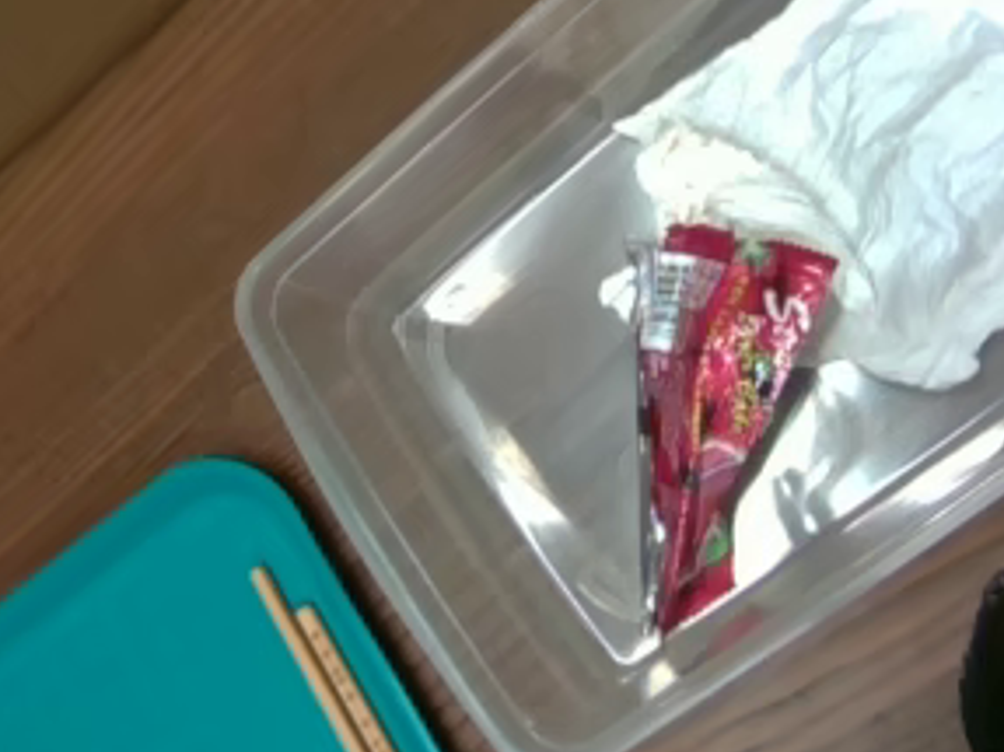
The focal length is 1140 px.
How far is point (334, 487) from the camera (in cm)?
35.2
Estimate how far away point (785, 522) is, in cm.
39.7
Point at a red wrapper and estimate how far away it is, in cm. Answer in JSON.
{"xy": [732, 302], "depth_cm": 36.3}
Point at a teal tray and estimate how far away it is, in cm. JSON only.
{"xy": [113, 722], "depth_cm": 48.2}
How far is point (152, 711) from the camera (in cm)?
47.6
